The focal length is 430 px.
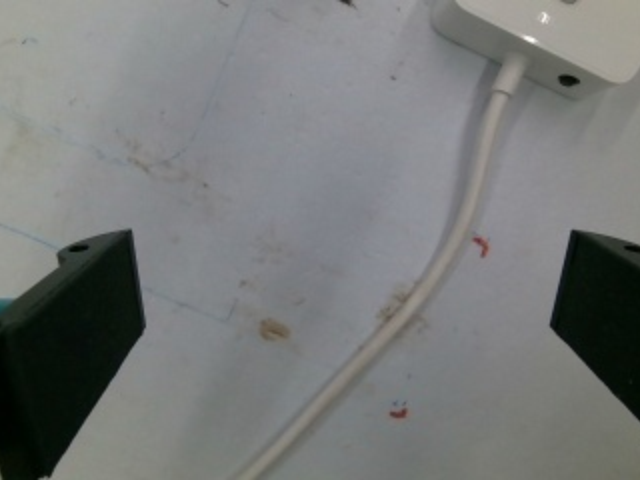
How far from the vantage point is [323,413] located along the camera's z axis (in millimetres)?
225

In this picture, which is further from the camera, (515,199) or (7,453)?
(515,199)

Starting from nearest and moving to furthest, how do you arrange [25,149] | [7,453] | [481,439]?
[7,453], [25,149], [481,439]

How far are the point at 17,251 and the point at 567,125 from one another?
0.28 m

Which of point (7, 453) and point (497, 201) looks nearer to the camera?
point (7, 453)

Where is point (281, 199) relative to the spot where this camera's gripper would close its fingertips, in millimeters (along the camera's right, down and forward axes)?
(-26, -27, 100)

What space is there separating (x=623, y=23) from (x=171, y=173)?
0.21 meters

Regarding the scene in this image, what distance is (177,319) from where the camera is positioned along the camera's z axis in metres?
0.22

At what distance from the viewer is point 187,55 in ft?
0.67

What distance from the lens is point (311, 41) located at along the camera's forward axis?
8.08 inches

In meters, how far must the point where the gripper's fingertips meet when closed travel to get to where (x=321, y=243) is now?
0.10

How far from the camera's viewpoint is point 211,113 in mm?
207

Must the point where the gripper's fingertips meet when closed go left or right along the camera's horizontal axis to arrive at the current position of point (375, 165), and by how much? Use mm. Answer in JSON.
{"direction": "right", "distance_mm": 20}

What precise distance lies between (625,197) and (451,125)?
0.310 feet

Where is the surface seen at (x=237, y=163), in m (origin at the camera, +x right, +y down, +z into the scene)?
(-0.041, -0.038, 0.210)

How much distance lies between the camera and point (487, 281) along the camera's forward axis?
22.0 centimetres

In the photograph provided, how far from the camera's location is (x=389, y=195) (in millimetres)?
214

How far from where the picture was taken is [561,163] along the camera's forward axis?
0.21 meters

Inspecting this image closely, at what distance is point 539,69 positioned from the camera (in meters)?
0.20

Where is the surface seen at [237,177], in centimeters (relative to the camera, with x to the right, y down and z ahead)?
(-4.1, -3.1, 21.1)

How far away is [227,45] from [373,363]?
17.3cm

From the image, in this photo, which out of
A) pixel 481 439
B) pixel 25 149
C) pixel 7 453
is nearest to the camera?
pixel 7 453

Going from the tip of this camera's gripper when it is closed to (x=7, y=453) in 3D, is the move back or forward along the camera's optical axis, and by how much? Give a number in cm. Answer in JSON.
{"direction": "back", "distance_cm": 5.3}

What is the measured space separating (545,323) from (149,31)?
0.24m

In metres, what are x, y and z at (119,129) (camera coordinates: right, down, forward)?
(-0.098, -0.054, 0.207)

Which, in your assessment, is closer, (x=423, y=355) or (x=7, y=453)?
(x=7, y=453)

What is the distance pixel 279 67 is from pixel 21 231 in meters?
0.15
